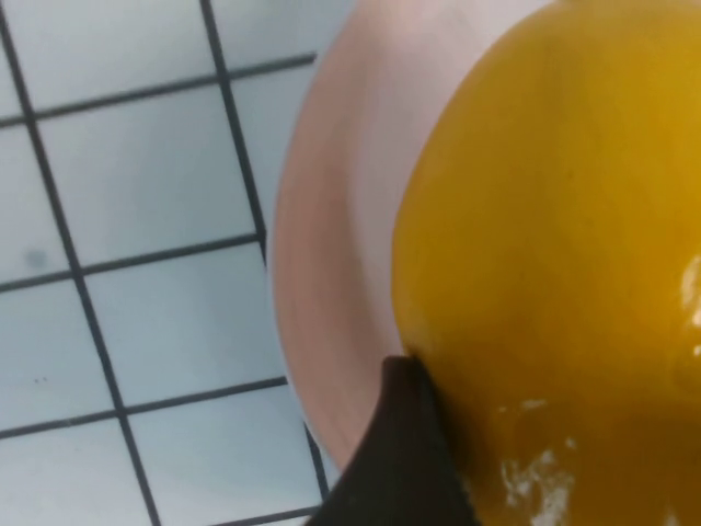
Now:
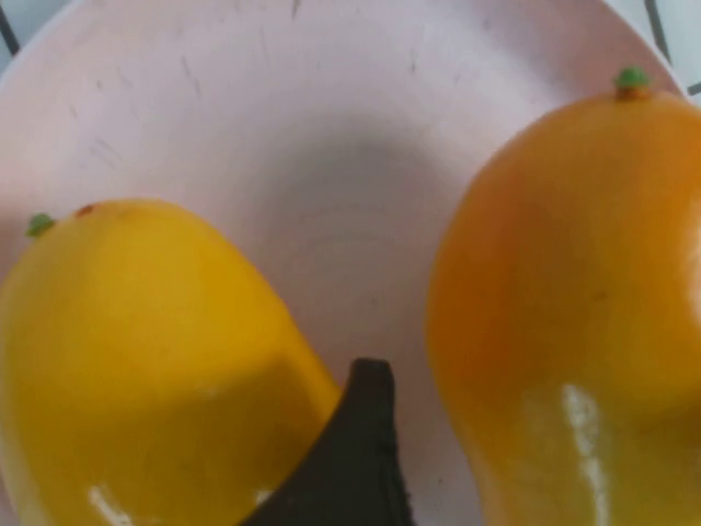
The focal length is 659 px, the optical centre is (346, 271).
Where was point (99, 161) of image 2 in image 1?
[448, 32]
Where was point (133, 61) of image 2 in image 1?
out of view
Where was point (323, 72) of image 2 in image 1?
out of view
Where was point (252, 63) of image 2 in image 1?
out of view
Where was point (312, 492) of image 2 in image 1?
on the gripper
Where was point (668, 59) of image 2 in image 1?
out of view
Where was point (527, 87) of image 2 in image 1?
out of view
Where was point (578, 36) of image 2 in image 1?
out of view
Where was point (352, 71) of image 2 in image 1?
out of view
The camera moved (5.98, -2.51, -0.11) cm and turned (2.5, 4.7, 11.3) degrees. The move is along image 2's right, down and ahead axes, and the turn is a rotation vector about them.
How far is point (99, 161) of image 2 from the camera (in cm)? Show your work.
In image 1: (448, 32)
Lens distortion: small
Corrected for the turn = (448, 32) rotated by (-2.5, -4.7, -11.3) degrees = (348, 56)
Parallax in x = 348 - 99 = 249 px
Pixels from centre = 348 - 346 = 2 px
Depth = (focal length * move right - pixels from centre * move ahead) / parallax = (659 * 5.98 - 2 * (-0.11)) / 249 = (3940.82 - (-0.22)) / 249 = 3941.04 / 249 = 15.8 cm
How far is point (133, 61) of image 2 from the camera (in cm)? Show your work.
In image 1: out of view, so can't triangulate
Depth ≈ 15.3 cm
